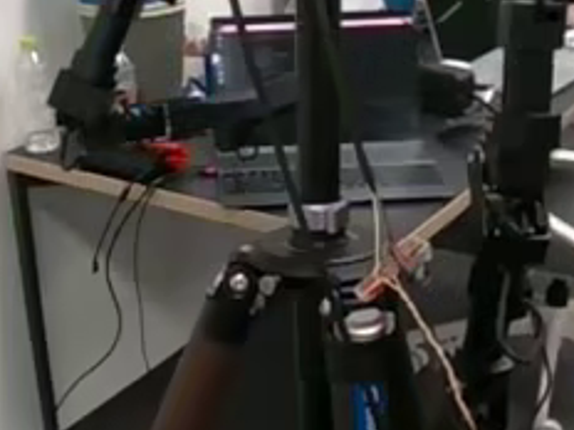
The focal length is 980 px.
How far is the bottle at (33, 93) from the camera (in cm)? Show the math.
Physical span: about 20.7 cm
Opposite edges: (24, 38), (44, 152)
Span in pixels = sqrt((44 - 24)^2 + (152 - 38)^2) = 116 px
Depth = focal length * physical span / span in pixels = 980 * 20.7 / 116 = 174.9 cm
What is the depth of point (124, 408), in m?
2.25
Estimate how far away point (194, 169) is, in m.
1.64
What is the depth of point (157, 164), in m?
1.62
